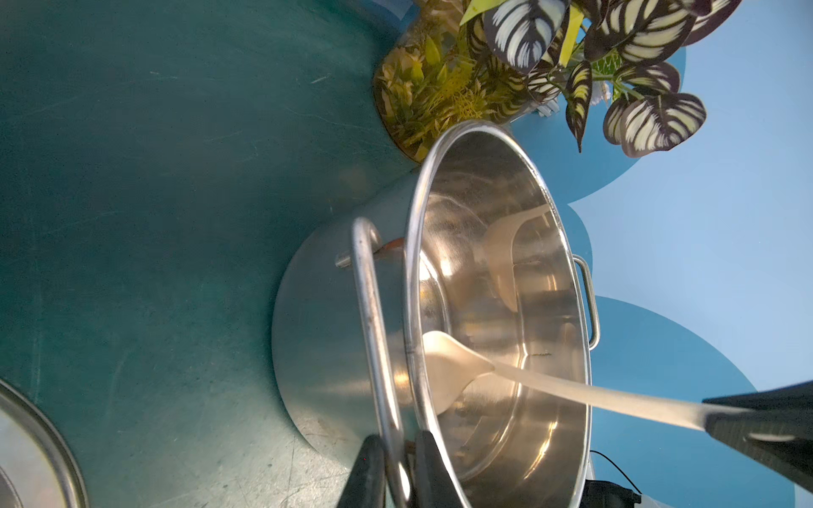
Q: what's the in-plane offset to the potted plant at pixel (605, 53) from the tool tip's line
a. right 6.1 inches, up 5.0 inches b. right 6.1 inches, down 5.0 inches c. left 6.1 inches, down 5.0 inches d. left 6.1 inches, up 5.0 inches
A: a
Q: What's the forward offset of the potted plant from the fingertips along the tool axis?
a. 7.9 inches b. 4.2 inches
A: a
